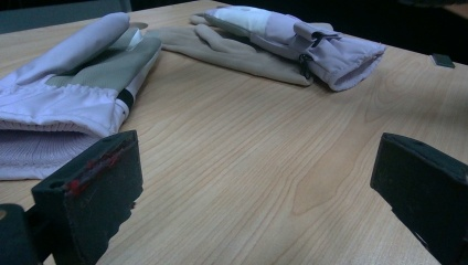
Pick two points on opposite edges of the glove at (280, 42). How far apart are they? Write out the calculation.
Real size ≈ 23.5 cm
Edges: (207, 19), (371, 71)
Size in the image = √((371 - 207)² + (71 - 19)²) = 172 px
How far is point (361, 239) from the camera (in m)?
0.13
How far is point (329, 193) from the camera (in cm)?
15.5
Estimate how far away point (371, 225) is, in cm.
13.9
